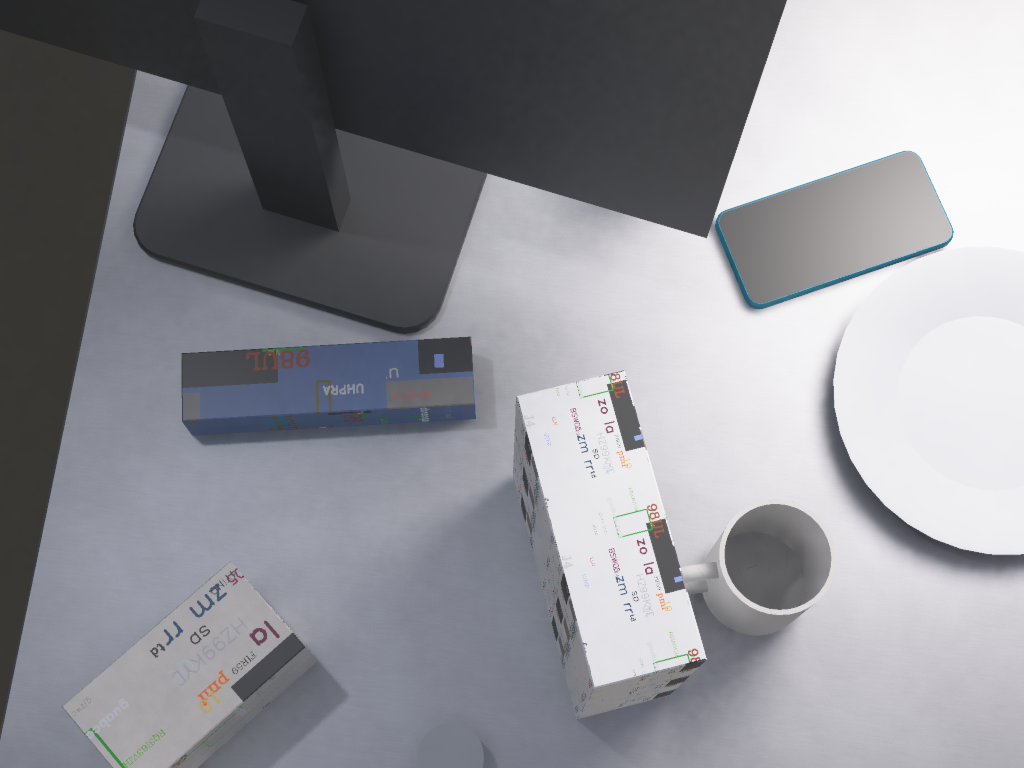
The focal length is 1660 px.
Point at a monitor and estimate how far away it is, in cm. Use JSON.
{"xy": [427, 89], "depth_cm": 93.9}
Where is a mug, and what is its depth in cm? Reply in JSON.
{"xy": [765, 567], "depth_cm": 108.0}
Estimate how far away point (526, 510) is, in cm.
104.7
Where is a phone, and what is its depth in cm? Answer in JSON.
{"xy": [833, 229], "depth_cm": 114.0}
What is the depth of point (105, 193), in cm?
194.7
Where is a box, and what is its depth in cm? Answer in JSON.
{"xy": [602, 545], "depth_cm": 88.6}
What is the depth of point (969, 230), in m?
1.150
